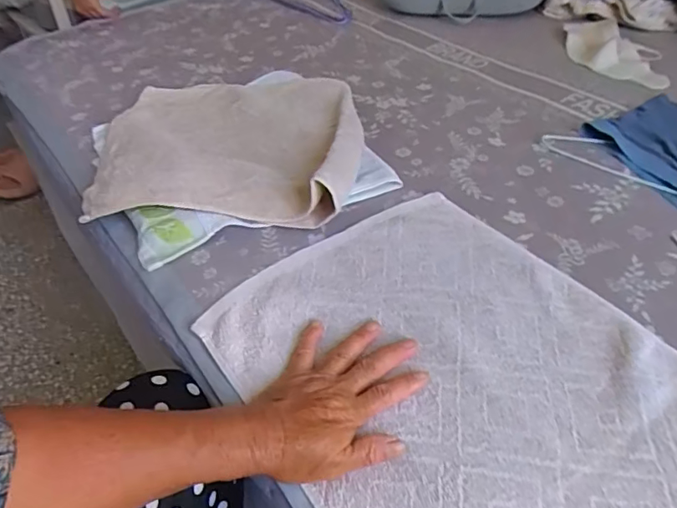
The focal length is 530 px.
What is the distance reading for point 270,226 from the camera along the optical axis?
596 millimetres

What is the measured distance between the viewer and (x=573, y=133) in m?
0.715

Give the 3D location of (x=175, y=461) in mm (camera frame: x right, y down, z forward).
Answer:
(-114, 145, 365)

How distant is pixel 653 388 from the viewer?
43.0 centimetres

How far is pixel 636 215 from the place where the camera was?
1.952ft

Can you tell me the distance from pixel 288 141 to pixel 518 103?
360 millimetres

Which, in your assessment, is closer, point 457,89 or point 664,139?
point 664,139

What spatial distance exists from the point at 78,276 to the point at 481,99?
3.421ft

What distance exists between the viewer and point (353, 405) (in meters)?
0.425

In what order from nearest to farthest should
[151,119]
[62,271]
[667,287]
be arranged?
[667,287], [151,119], [62,271]

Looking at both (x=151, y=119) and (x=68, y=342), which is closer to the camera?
(x=151, y=119)

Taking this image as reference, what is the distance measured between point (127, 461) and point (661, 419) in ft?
1.310

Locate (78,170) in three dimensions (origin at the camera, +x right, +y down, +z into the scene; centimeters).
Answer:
(-37.5, -12.1, 75.6)

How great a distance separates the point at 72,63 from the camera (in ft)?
3.195

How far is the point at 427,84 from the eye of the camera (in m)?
0.850

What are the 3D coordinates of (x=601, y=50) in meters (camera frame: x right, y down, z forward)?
(0.439, -0.340, 0.878)

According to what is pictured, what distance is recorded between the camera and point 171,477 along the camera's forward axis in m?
0.366

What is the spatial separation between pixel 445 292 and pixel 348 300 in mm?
96

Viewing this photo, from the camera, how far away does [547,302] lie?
0.504m

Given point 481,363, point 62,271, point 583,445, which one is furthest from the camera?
point 62,271

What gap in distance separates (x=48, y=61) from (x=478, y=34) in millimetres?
822

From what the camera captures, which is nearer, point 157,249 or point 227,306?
point 227,306

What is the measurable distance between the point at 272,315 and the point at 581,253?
328 mm
